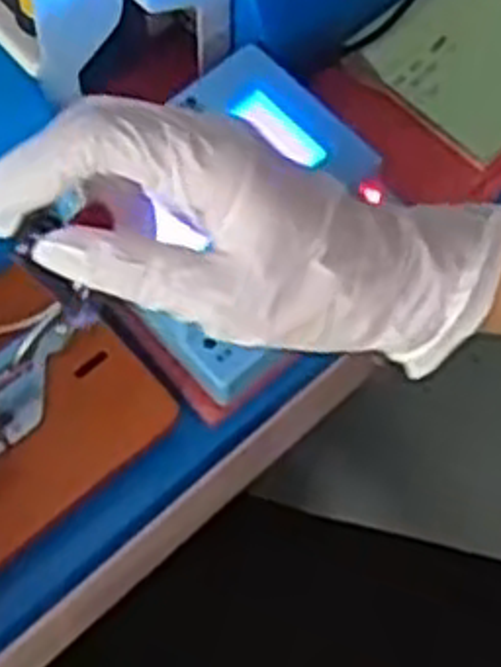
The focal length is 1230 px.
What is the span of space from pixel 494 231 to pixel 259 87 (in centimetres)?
11.7

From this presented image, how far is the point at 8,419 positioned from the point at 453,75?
8.98 inches

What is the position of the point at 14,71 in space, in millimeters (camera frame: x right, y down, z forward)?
(-85, -94, 436)

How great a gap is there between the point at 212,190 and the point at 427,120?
177 millimetres

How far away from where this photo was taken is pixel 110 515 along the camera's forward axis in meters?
0.464

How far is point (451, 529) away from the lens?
1107 millimetres

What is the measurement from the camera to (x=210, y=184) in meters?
0.357

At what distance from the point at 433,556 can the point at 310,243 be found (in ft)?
0.913

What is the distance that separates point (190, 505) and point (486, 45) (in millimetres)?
225

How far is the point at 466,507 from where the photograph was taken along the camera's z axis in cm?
109.7

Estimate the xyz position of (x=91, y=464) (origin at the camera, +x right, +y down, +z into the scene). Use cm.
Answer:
(-5.8, 4.7, 45.6)

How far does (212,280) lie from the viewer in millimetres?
368

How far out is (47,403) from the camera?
45.5cm

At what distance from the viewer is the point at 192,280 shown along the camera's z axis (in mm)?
369

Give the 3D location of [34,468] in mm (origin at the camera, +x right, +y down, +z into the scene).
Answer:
(-78, 48, 451)

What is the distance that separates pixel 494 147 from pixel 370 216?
0.138 metres

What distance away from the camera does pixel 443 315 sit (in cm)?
38.8

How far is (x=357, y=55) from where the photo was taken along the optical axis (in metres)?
0.507
